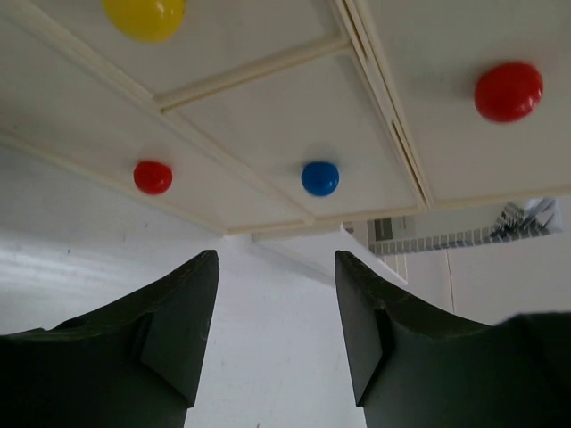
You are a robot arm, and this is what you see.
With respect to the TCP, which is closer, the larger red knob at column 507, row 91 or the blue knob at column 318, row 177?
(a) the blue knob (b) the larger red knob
(a) the blue knob
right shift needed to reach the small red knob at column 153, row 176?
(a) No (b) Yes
(a) No
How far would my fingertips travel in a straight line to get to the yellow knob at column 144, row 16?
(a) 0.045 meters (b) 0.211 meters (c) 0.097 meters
(c) 0.097 meters
